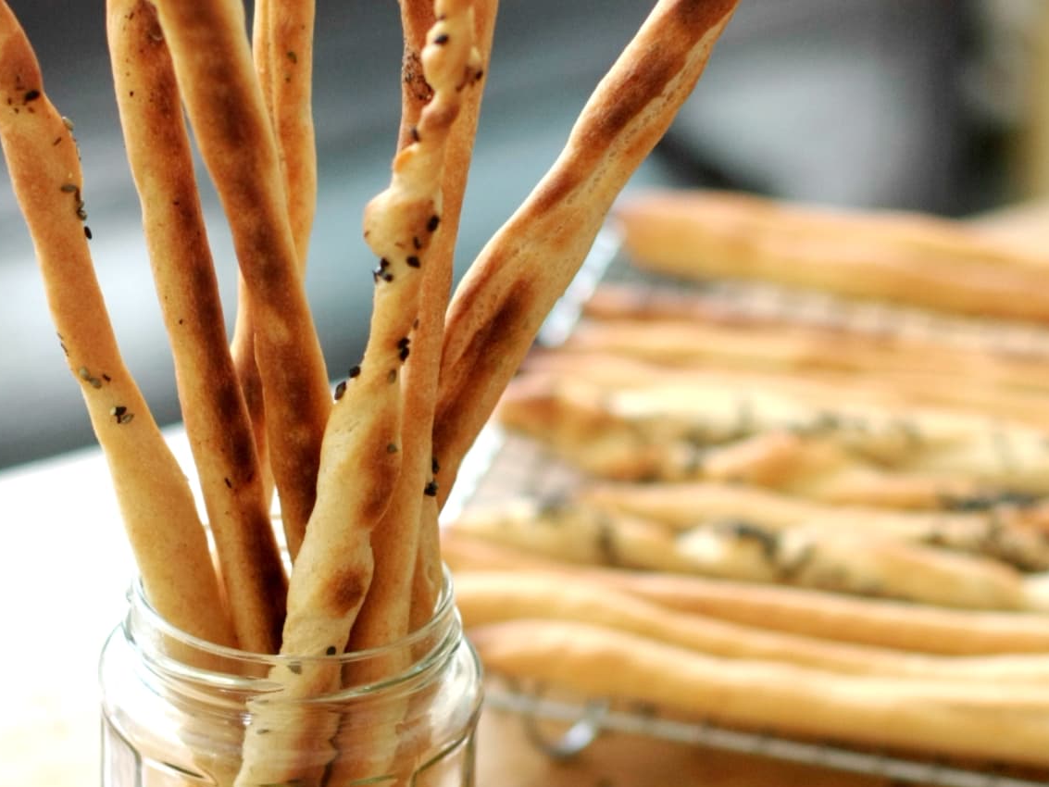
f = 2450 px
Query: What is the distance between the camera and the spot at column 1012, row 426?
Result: roughly 74.1 centimeters
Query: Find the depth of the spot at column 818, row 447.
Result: roughly 71.3 centimeters
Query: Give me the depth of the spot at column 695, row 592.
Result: roughly 62.5 centimeters
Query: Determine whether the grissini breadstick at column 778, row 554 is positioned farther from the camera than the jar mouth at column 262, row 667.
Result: yep
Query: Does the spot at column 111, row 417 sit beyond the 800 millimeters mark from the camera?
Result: nope
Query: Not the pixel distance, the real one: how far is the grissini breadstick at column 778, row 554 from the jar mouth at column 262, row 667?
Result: roughly 23.9 centimeters
